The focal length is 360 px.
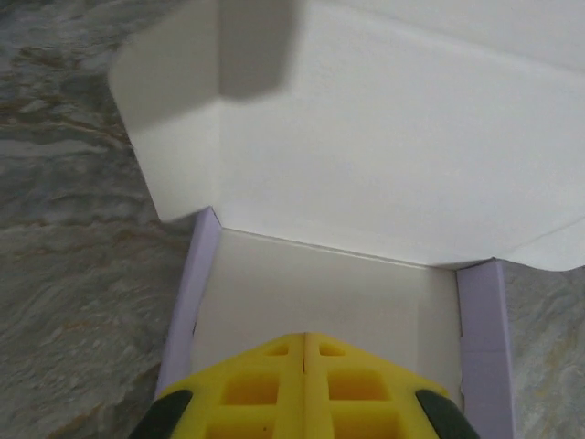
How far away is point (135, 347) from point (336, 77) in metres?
0.195

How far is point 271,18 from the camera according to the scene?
106 mm

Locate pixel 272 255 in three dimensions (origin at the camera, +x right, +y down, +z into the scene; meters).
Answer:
(-0.017, 0.025, 0.252)

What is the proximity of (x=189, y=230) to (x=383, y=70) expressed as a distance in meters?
0.177

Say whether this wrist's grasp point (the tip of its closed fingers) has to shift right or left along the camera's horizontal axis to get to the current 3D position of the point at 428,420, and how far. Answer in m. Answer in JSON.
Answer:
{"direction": "right", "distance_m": 0.019}

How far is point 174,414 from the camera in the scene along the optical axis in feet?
0.185

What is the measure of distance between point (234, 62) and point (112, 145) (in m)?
0.173

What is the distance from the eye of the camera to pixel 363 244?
24.6 cm

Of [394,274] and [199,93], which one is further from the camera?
[394,274]

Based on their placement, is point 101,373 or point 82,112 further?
point 82,112

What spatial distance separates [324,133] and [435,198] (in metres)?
0.076

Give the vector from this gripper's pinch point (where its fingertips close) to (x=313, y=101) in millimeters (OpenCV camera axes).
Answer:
(5, -80, 42)

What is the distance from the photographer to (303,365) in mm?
72

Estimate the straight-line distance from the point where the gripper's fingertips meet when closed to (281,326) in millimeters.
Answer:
153

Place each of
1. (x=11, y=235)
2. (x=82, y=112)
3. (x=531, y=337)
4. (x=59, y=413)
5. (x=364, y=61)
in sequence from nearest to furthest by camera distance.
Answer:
(x=364, y=61) < (x=59, y=413) < (x=11, y=235) < (x=82, y=112) < (x=531, y=337)

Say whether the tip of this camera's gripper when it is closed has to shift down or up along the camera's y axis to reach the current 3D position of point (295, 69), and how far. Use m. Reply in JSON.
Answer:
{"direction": "up", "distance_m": 0.086}

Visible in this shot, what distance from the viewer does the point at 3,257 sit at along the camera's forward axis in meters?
0.216

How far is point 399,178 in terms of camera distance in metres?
0.175

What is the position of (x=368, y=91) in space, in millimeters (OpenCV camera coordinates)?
(26, -46, 128)

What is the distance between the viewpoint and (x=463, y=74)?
11.8cm

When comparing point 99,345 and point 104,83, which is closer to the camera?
point 99,345

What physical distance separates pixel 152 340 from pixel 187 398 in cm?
18.2

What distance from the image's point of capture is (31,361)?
203 mm

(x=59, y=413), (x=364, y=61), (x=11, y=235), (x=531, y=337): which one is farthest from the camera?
(x=531, y=337)

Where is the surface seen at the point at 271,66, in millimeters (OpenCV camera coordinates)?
(-9, -53, 122)

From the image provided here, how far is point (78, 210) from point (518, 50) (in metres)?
0.252

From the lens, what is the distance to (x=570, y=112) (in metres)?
0.127
